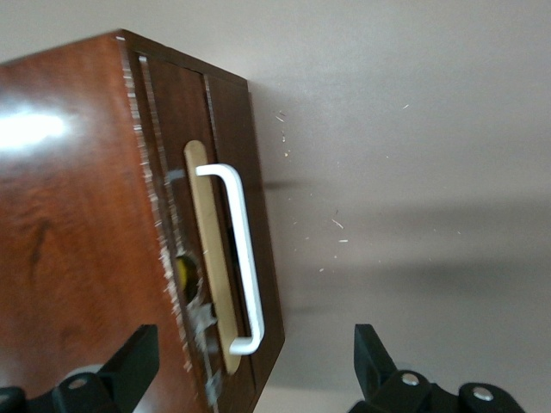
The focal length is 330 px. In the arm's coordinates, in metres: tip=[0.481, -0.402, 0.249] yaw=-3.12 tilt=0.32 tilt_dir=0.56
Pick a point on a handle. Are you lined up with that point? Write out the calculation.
Handle: pixel (244, 346)
Where the gripper would land: (328, 209)
Gap right in the picture ≈ -0.046 m
Gap up in the picture ≈ -0.080 m
Picture right, in the arm's axes = (cos(yaw), sin(yaw)) = (cos(-3.12), sin(-3.12)) = (-1.000, -0.022)
Picture up, in the arm's axes = (-sin(yaw), cos(yaw)) = (0.022, -1.000)
Move = gap right · picture right + gap up · picture up = -0.046 · (-1.000, -0.022) + (-0.080) · (0.022, -1.000) = (0.044, 0.081) m
Goal = tip + move = (0.481, -0.402) + (0.044, 0.081) = (0.525, -0.321) m
Length of the move = √(0.044² + 0.081²) = 0.092 m
Lined up (within 0.02 m)? 0.092 ≥ 0.02, so no
